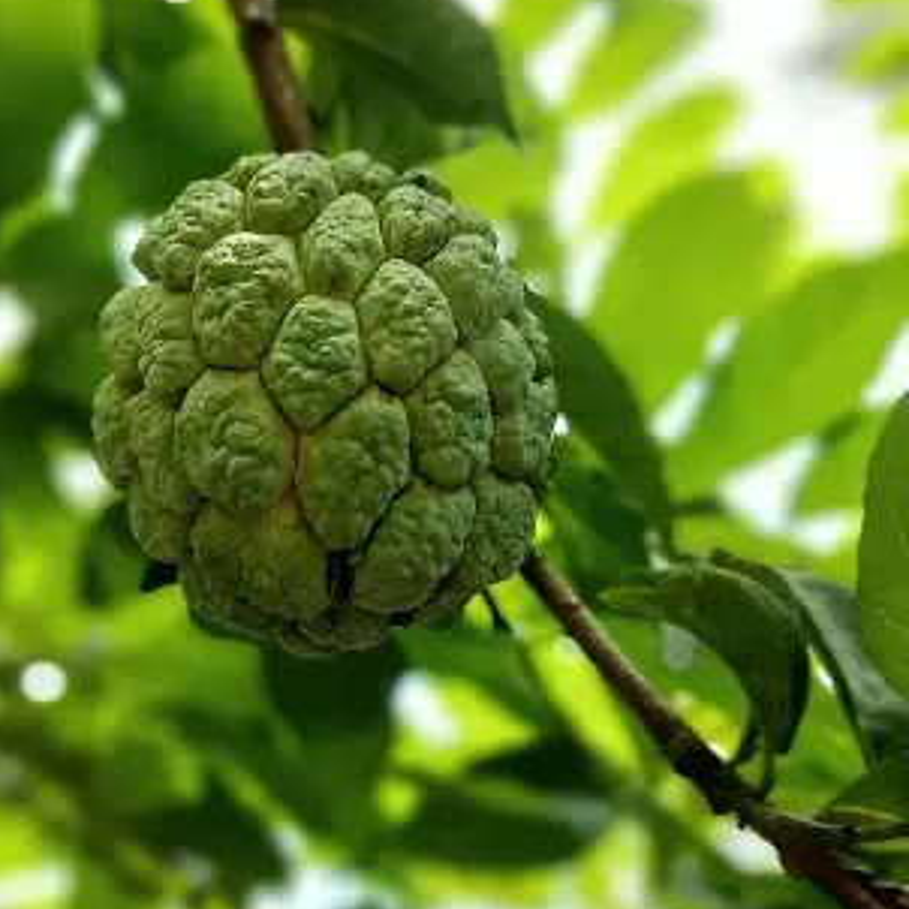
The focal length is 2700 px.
how far away is point (335, 588) from the camera in this shot
Measure in millimeters. Return JSON. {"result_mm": 423}
how far away is the green custard apple at (323, 401) from the camera in this shot
Measure in millimeters. Return JSON. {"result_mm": 419}
how far away is point (43, 242) from the camera in this shot
Measure in millimeters. Return JSON. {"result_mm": 628}
how far away is point (898, 290) from the camera in this shot
Measure in millimeters. Return JSON. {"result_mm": 575}
